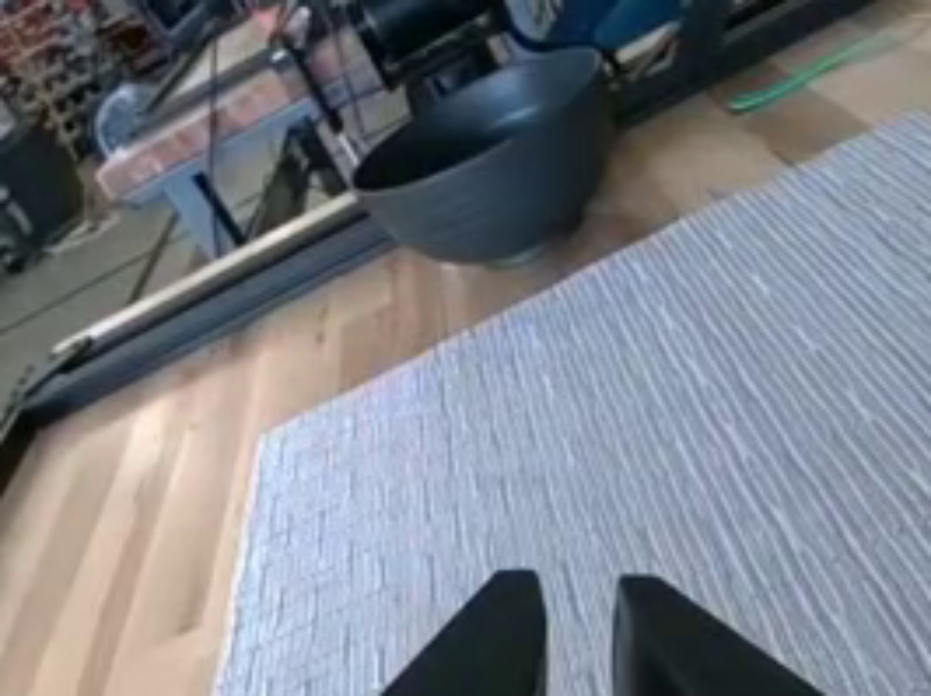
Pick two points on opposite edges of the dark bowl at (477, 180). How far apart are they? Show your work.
Physical size ≈ 12.9 cm
Opposite edges: (390, 229), (607, 109)
Apparent size = sqrt((607 - 390)^2 + (229 - 109)^2) = 248 px
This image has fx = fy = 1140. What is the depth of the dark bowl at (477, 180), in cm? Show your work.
Distance from the camera = focal length * physical size / apparent size = 1140 * 12.9 / 248 = 59.3 cm
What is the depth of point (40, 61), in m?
4.516
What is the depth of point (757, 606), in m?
0.325
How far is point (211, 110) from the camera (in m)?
1.801
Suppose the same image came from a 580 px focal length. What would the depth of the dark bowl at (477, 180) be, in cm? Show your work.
Distance from the camera = focal length * physical size / apparent size = 580 * 12.9 / 248 = 30.2 cm
